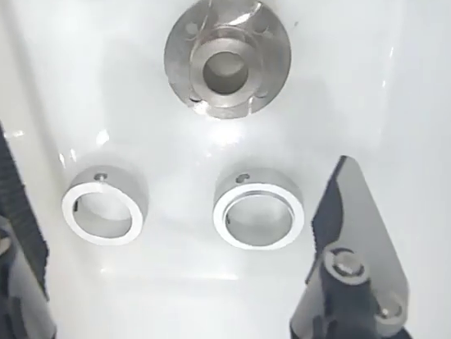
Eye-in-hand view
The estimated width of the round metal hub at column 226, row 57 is 55 mm.
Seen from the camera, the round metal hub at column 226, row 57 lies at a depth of 161 mm.
